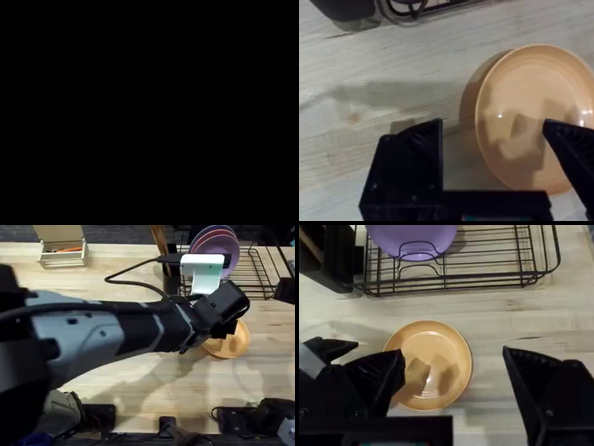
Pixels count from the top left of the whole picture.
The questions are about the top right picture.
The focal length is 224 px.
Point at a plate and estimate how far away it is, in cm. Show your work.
Position in the image: (537, 116)
Endpoints: (494, 174), (572, 53)
Size in the image = sqrt((572 - 494)^2 + (174 - 53)^2) = 144 px
Physical size ≈ 17.2 cm
Depth = focal length * physical size / size in the image = 224 * 17.2 / 144 = 26.8 cm
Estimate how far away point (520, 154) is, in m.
0.268
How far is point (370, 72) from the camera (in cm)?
23.6
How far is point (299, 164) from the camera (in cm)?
21.5
